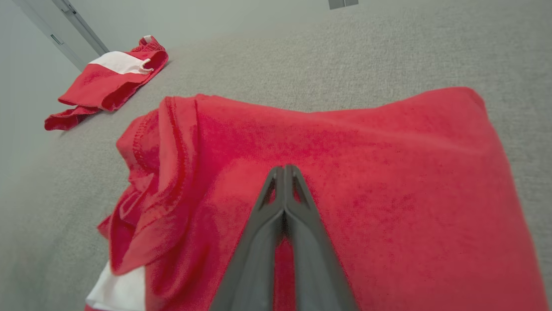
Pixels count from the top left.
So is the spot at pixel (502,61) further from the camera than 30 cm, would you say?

no

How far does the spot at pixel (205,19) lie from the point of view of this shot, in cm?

Roughly 77.1 cm from the viewpoint.

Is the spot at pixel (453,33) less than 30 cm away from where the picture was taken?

yes

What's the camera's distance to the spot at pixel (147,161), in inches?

Somewhere near 5.6 in.

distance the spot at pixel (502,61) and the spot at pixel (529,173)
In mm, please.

Around 93 mm, point to point.

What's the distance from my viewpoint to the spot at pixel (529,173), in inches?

Roughly 4.6 in.

